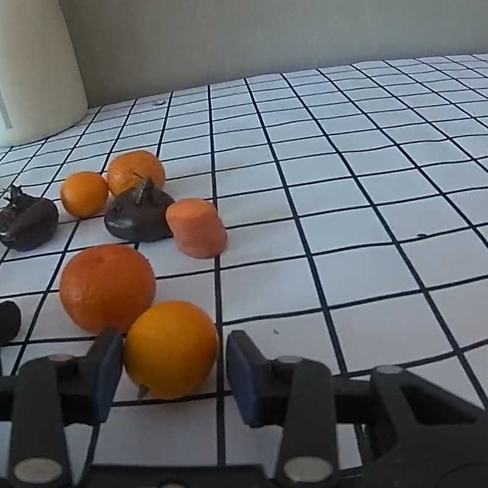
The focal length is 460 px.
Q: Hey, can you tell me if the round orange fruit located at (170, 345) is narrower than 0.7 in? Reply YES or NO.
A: NO
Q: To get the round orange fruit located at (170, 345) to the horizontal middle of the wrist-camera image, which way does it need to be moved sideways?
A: right
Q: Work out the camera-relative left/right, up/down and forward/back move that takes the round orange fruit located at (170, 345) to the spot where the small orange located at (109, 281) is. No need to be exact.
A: left by 1 in / up by 1 in / forward by 2 in
